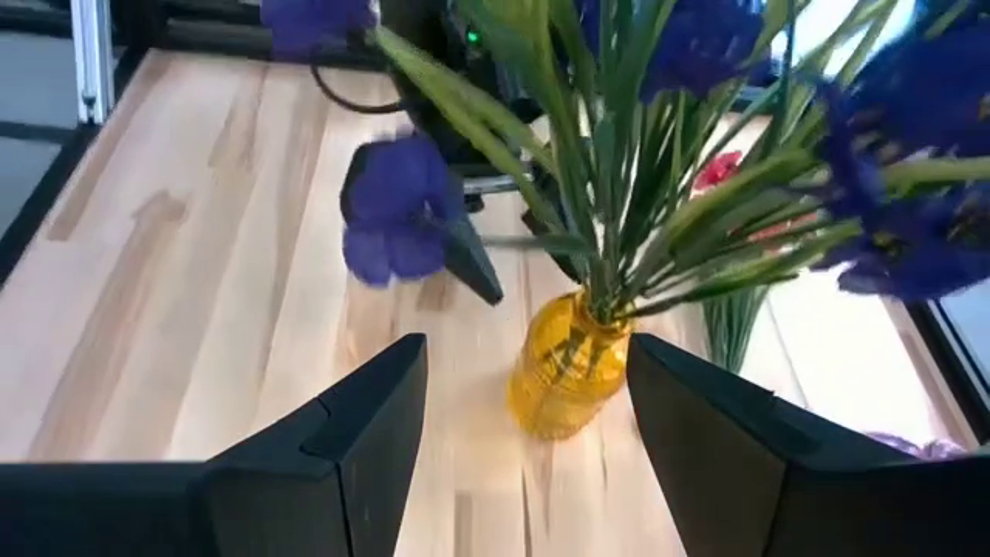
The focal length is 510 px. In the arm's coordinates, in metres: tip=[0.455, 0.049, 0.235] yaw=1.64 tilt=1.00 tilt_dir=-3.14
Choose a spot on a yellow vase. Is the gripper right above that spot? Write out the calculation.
Yellow vase: at (568, 373)
Spot straight below the gripper: (464, 539)
Gap right in the picture ≈ 0.046 m
Gap up in the picture ≈ 0.065 m
Picture right, in the arm's axes = (cos(yaw), sin(yaw)) = (cos(1.64), sin(1.64)) = (-0.069, 0.998)
Picture up, in the arm's axes = (-sin(yaw), cos(yaw)) = (-0.998, -0.069)
Move = gap right × picture right + gap up × picture up = 0.046 × (-0.069, 0.998) + 0.065 × (-0.998, -0.069) = (-0.068, 0.041) m
Goal = tip + move = (0.455, 0.049) + (-0.068, 0.041) = (0.387, 0.090) m
Length of the move = √((-0.068)² + 0.041²) = 0.079 m
Lined up (within 0.02 m)? 0.079 ≥ 0.02, so no
